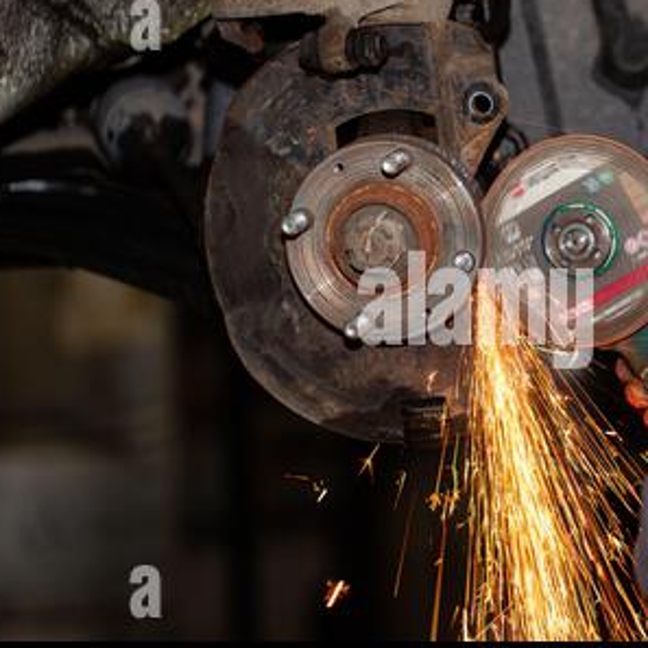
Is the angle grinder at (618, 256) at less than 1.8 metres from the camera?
Yes
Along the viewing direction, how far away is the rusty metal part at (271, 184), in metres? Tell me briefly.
About 1.31 metres from the camera.
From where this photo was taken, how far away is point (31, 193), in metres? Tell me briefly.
I'd say 1.45 metres.
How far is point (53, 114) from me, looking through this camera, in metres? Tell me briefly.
1.47 metres.
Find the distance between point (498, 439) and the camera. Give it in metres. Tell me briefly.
That's 1.38 metres.
